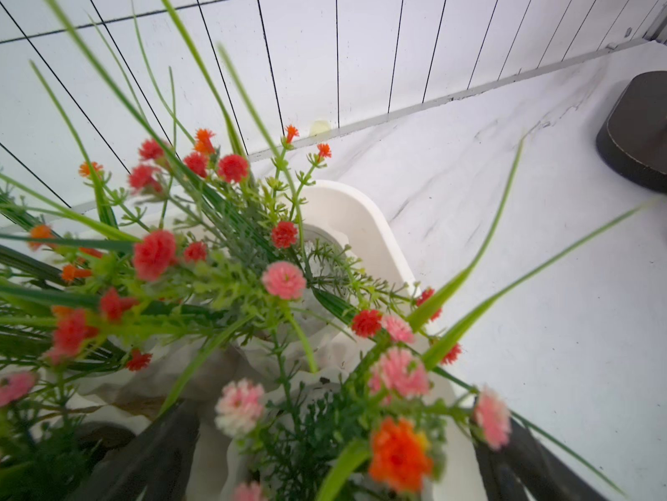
Between the surface at 542,198 and the surface at 596,395, the one that lies farther from the camera is the surface at 542,198.
Between the surface at 510,296 and the surface at 553,228, the one that lies farther from the camera is the surface at 553,228.
From the lens, the surface at 478,267 is about 10 in away.
From where the picture was taken, the surface at 42,115 is about 10 in away.
A string stretched from the surface at 478,267 to the surface at 69,117 would measure 16 in.
